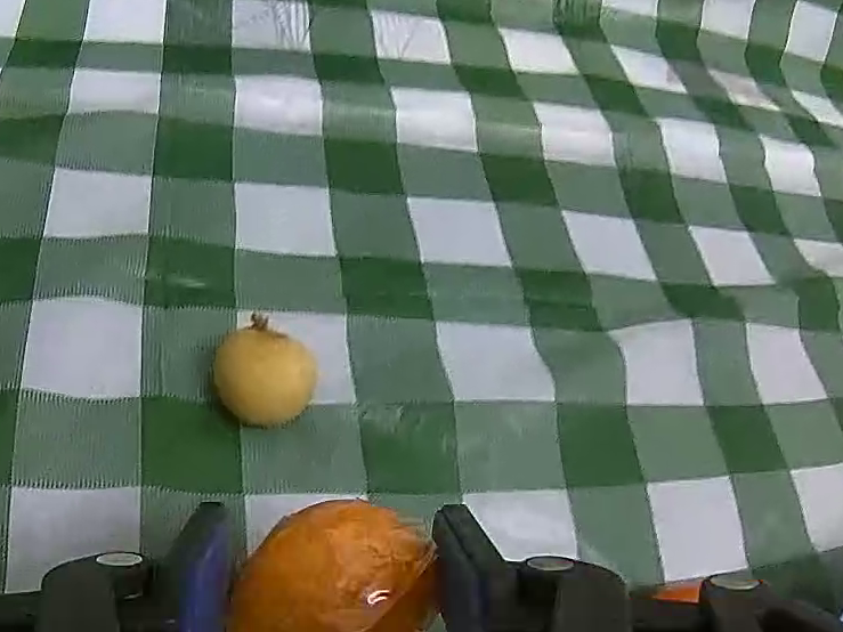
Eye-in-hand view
**Question:** Scanning the photo from top to bottom, do you reach the small yellow fruit at (262, 373) before the plastic-wrapped orange fruit at (339, 584)?
**Answer:** Yes.

**Question:** To find the small yellow fruit at (262, 373) in a copy of this photo flipped top-to-bottom, should you look on the right or left?
**Answer:** Left.

**Question:** Discarding the one that sits higher in the picture, which of the plastic-wrapped orange fruit at (339, 584) or the small yellow fruit at (262, 373) is kept?
**Answer:** The plastic-wrapped orange fruit.

**Question:** If the two objects were actually the same size, which would look bigger in the image, the plastic-wrapped orange fruit at (339, 584) or the small yellow fruit at (262, 373)?
**Answer:** The plastic-wrapped orange fruit.

